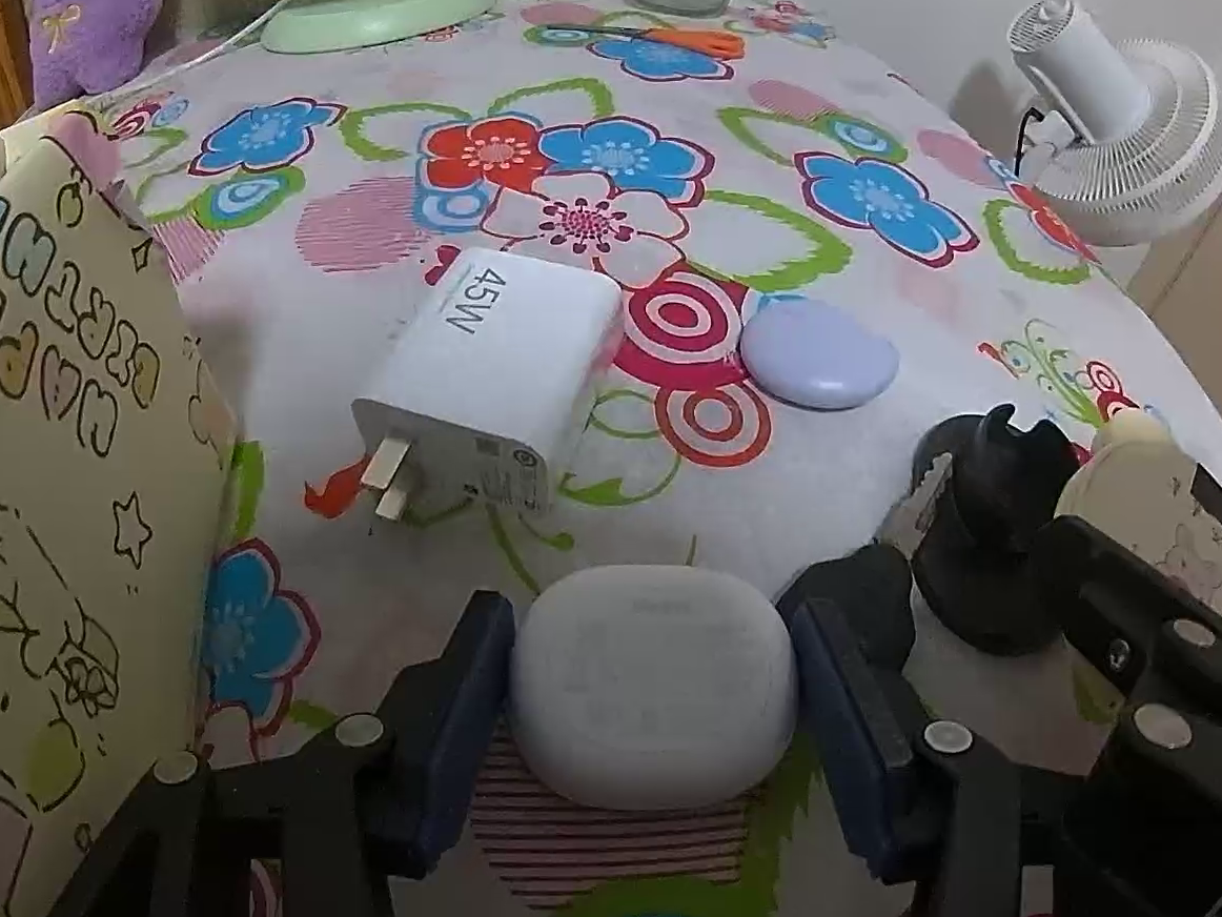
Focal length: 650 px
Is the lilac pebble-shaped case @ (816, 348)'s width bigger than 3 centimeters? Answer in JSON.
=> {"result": true}
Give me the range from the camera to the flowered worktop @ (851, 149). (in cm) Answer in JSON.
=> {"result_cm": 27.8}
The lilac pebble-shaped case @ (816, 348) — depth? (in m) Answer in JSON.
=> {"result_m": 0.175}
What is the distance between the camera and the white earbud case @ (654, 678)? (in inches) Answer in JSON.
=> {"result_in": 4.0}
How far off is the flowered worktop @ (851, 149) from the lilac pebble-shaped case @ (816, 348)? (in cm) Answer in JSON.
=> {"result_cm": 16.2}
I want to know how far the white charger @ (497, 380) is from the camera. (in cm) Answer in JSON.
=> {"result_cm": 13.2}
